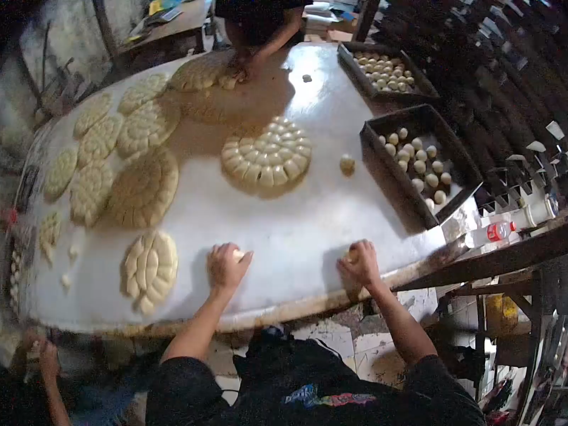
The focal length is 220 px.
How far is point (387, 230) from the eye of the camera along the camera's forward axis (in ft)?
1.912

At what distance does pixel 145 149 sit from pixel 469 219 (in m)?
1.214

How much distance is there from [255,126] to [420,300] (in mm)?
1627

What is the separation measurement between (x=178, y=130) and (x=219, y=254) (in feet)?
1.476

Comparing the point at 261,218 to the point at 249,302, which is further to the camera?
the point at 261,218

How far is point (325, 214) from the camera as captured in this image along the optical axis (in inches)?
22.95

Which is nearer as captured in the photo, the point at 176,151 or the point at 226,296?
the point at 226,296

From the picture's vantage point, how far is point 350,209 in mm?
594

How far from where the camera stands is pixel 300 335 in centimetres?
124.4

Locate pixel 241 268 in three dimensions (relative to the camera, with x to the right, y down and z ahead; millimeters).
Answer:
(-103, 132, 507)

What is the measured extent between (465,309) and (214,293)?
6.680 feet

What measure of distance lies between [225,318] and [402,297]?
1.413 metres

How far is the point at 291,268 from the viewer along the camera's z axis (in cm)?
52.6

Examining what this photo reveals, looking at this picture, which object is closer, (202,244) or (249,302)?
(249,302)

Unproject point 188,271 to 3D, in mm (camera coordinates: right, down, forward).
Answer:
(-249, 150, 515)

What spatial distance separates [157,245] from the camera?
1.649 feet

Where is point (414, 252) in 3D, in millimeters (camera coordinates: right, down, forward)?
(392, 118, 568)

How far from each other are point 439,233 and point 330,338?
3.327ft

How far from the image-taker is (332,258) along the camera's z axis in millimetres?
545

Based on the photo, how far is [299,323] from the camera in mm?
1296

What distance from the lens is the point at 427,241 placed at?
22.47 inches
